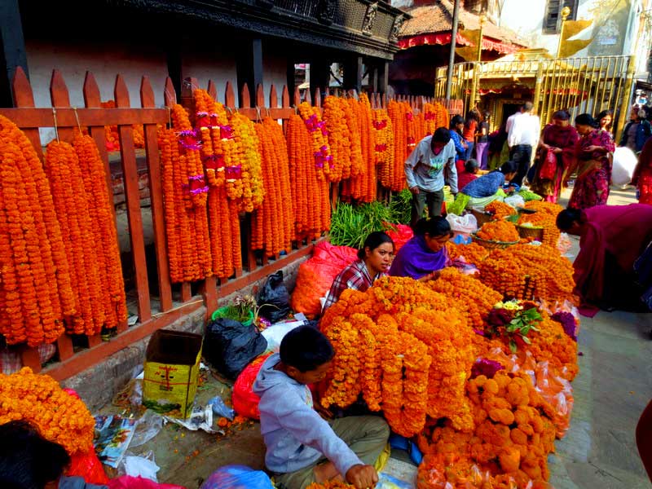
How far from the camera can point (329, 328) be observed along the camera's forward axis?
277 cm

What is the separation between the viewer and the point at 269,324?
4.21 meters

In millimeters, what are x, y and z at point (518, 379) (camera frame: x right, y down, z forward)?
(1223, 856, 2748)

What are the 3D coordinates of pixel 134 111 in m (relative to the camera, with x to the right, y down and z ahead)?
(-1.34, -0.93, 3.04)

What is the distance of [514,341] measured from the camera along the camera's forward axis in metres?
3.41

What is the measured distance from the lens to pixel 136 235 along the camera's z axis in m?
3.25

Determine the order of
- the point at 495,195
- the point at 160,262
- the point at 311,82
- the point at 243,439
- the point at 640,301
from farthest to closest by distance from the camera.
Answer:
1. the point at 311,82
2. the point at 495,195
3. the point at 640,301
4. the point at 160,262
5. the point at 243,439

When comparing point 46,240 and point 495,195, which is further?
point 495,195

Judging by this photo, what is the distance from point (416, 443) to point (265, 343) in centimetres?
147

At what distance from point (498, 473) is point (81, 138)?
316 centimetres

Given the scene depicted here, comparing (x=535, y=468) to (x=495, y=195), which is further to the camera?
(x=495, y=195)

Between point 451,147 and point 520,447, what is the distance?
4.51 meters

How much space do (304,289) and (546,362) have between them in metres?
2.32

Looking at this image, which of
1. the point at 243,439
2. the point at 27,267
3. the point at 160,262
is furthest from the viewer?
the point at 160,262

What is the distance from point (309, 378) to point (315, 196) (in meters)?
2.92

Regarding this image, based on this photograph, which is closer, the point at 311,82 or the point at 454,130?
the point at 454,130

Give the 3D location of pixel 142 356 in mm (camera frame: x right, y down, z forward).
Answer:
(-1402, 855, 3305)

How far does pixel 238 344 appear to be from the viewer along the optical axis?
3418 mm

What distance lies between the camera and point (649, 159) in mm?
6242

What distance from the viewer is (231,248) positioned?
385 cm

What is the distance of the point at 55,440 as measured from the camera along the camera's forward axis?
6.68ft

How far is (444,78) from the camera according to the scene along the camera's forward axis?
13.5 metres

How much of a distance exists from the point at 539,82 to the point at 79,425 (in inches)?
533
